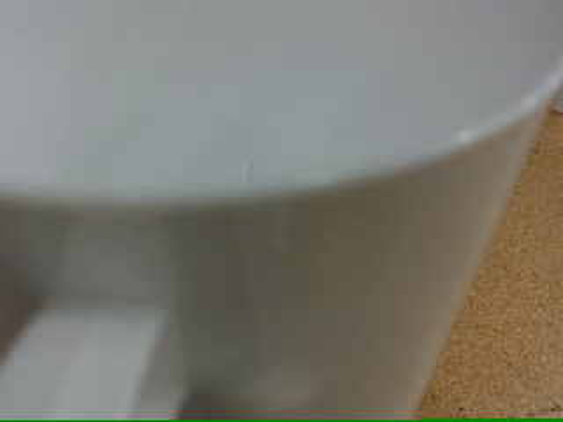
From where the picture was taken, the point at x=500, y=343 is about 11.3 inches away.
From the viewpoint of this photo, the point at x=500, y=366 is 10.9 inches away.
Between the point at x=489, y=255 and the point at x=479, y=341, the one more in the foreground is the point at x=479, y=341.
